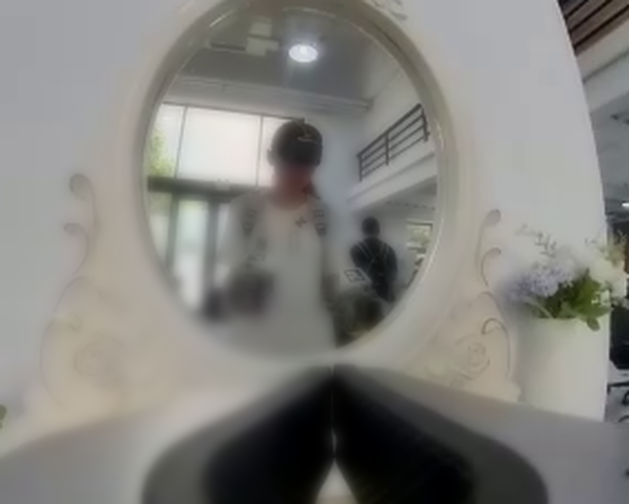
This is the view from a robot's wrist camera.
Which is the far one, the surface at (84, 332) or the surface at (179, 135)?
surface at (179, 135)

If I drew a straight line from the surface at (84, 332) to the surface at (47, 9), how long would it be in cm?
47.3

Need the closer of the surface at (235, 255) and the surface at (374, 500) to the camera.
surface at (374, 500)

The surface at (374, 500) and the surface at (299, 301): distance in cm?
36.4

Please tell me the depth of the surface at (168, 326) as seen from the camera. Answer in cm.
38.8

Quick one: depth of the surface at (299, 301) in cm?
45.5

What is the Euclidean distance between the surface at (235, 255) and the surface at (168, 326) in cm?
12.3

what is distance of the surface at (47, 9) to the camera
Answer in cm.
34.4

